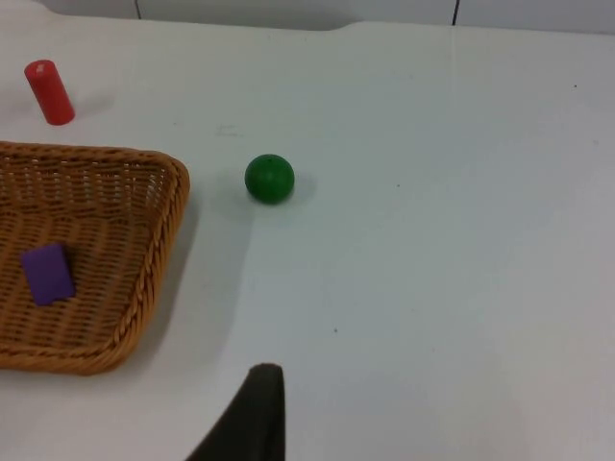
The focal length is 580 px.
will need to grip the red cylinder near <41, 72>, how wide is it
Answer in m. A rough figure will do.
0.03m.
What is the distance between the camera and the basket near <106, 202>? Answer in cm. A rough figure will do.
51cm.
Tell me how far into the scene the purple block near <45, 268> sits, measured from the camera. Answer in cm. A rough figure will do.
46cm.
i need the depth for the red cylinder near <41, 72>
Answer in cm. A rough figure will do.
57cm.
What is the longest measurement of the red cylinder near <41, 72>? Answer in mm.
66mm.
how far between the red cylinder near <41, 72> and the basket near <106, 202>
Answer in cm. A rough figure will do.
17cm.
